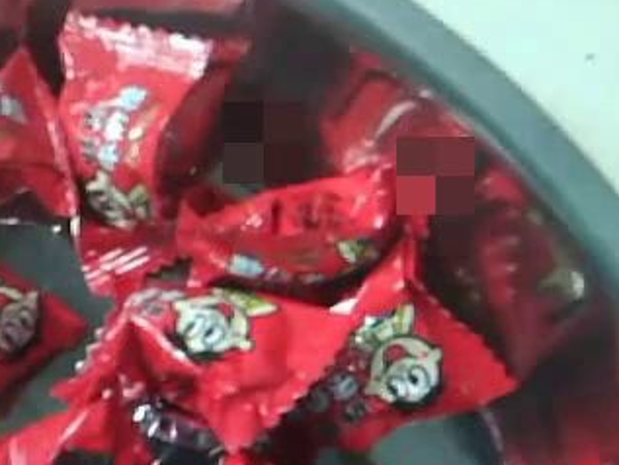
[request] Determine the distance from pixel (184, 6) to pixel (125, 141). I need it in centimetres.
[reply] About 2.1 cm apart.
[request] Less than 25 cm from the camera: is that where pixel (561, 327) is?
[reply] Yes
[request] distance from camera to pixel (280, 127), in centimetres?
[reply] It's roughly 14.8 cm from the lens.
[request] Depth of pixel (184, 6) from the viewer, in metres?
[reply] Around 0.139 m.
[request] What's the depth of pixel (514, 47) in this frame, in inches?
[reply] I'd estimate 6.7 in.
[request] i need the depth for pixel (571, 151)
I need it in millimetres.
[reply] Its depth is about 127 mm.
